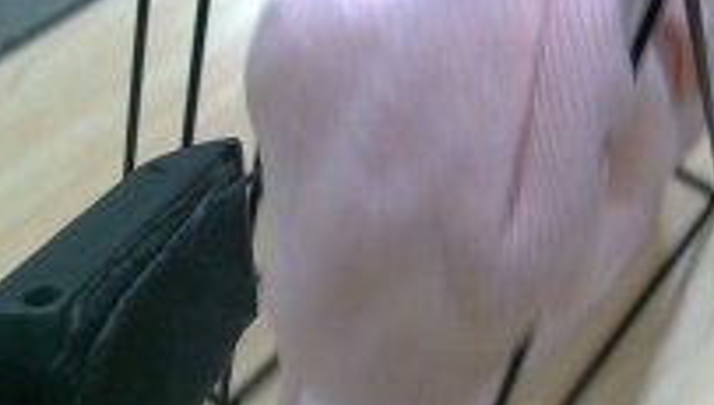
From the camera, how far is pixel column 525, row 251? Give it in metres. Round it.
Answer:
0.14 metres
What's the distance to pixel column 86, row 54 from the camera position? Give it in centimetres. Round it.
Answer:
41 centimetres
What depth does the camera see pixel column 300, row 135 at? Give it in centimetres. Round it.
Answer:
16 centimetres
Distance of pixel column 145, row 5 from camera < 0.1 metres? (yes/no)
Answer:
no
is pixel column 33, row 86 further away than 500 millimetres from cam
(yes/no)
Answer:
no
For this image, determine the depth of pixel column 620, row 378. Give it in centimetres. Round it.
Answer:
27 centimetres
